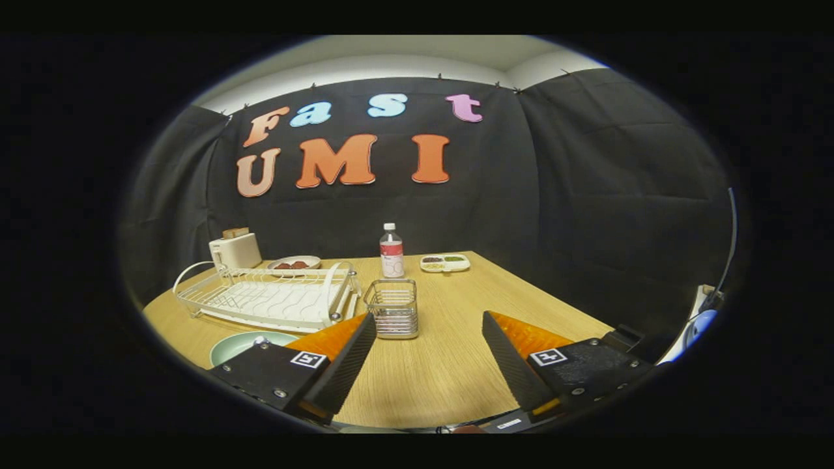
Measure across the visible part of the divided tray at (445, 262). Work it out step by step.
True span ≈ 15.8 cm
Edge pixels: (419, 263), (470, 263)
Apparent span = 470 - 419 = 51 px
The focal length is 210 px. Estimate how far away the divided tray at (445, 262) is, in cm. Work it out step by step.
Distance from the camera = focal length · true span / apparent span = 210 · 15.8 / 51 = 65.1 cm
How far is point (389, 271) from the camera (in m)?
0.564
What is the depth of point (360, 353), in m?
0.106
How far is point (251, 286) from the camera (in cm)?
43.9
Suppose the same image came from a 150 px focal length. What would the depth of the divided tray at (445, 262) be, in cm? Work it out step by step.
Distance from the camera = focal length · true span / apparent span = 150 · 15.8 / 51 = 46.5 cm
